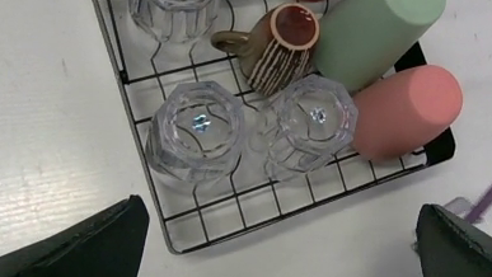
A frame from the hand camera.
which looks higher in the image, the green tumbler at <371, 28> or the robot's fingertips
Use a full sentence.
In the image, the green tumbler at <371, 28> appears higher than the robot's fingertips.

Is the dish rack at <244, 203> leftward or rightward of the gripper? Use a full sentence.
Relative to the end effector, the dish rack at <244, 203> falls on the left.

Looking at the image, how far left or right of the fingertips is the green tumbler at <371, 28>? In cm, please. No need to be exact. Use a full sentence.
The left/right displacement of the green tumbler at <371, 28> relative to the tool tip is 6 cm to the right.

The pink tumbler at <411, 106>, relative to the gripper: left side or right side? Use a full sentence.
To grasp the pink tumbler at <411, 106>, the jaws have to slide right.

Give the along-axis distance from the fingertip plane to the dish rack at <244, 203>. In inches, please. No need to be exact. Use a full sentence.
The remaining forward travel before the fingers are even with the dish rack at <244, 203> is 7 in.

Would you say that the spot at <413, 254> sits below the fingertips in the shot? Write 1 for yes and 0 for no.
1.

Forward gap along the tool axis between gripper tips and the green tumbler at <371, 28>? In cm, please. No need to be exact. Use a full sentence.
Looking down the gripper's axis, the fingertips are behind the green tumbler at <371, 28> by 26 cm.

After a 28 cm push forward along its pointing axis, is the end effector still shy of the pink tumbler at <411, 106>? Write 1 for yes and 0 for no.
0

